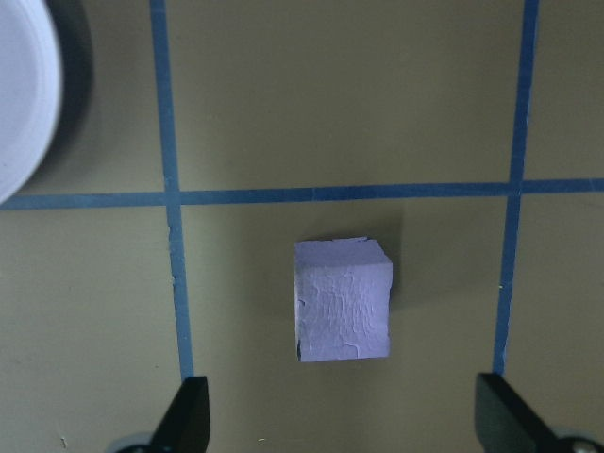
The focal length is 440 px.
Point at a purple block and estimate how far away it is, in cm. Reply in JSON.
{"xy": [343, 274], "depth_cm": 25.3}
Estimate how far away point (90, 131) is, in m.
0.289
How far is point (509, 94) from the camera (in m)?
0.291
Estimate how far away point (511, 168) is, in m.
0.302
